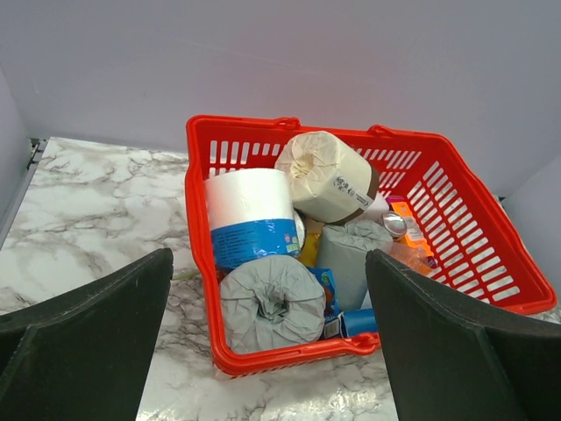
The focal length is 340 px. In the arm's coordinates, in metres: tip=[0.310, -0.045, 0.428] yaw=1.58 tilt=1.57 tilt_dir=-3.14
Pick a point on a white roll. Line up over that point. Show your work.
White roll: pixel (334, 183)
Going straight down, the gripper lands at: (190, 419)
Error right in the image ~ 0.124 m
Error up in the image ~ 0.233 m
Image right, in the arm's axes = (cos(yaw), sin(yaw)) = (cos(1.58), sin(1.58)) = (-0.009, 1.000)
Image up, in the arm's axes = (-sin(yaw), cos(yaw)) = (-1.000, -0.009)
Move = error right * image right + error up * image up = 0.124 * (-0.009, 1.000) + 0.233 * (-1.000, -0.009) = (-0.234, 0.122) m
Goal = tip + move = (0.310, -0.045) + (-0.234, 0.122) = (0.076, 0.077) m
Length of the move = sqrt((-0.234)**2 + 0.122**2) = 0.264 m
Lined up before moving (within 0.02 m)? 0.264 >= 0.02, so no
